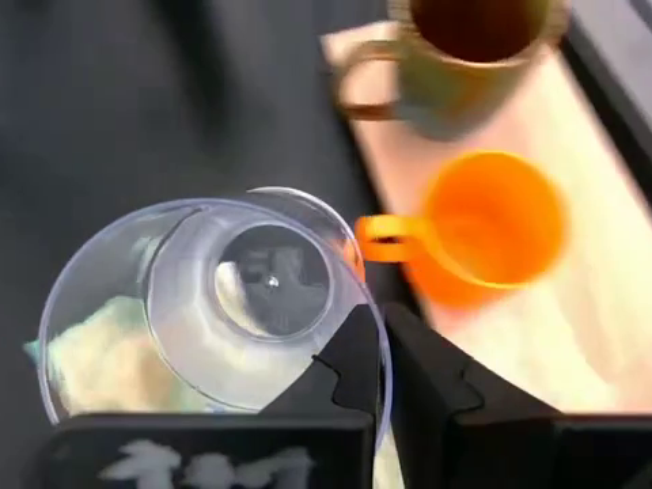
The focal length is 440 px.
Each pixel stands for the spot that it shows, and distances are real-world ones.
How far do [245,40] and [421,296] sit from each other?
325 mm

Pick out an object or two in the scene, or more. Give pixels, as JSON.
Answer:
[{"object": "clear glass cup", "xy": [204, 306]}]

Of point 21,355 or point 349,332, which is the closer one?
point 349,332

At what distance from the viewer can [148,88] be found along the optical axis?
0.44m

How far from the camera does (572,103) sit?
38.1cm

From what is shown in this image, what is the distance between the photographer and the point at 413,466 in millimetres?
76

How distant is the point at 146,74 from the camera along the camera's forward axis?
0.45m

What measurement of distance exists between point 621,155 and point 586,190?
97mm

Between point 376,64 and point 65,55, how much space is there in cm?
32.4

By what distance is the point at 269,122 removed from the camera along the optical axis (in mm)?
431

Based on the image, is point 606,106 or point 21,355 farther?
point 606,106

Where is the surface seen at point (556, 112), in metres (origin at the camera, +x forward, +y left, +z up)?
(0.380, -0.203, 0.116)

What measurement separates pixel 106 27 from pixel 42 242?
0.793 ft

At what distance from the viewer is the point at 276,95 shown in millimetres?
441

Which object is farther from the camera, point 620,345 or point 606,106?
point 606,106

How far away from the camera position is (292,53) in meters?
0.46

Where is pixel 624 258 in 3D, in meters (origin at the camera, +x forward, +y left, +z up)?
(0.335, -0.233, -0.011)

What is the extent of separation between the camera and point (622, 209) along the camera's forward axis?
13.71 inches
